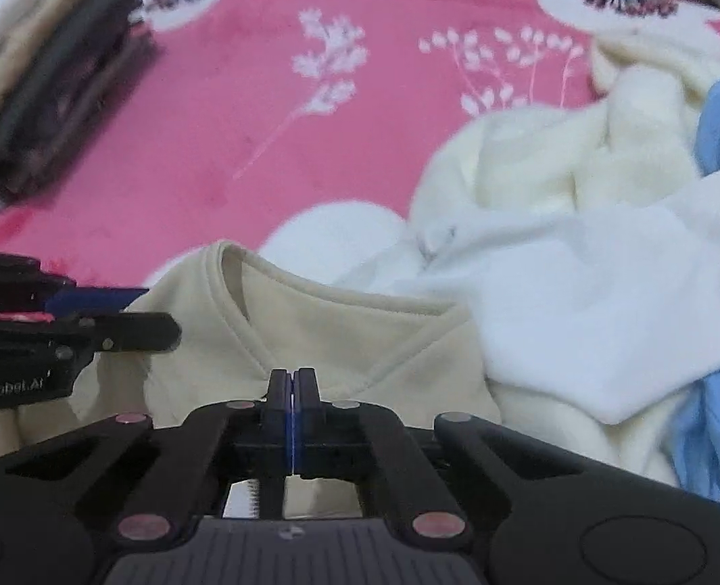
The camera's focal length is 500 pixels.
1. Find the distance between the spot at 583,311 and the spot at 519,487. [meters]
Roughly 0.133 m.
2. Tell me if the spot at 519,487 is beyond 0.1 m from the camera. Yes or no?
No.
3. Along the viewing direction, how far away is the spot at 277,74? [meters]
Roughly 0.407 m.
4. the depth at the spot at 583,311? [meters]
Roughly 0.182 m.
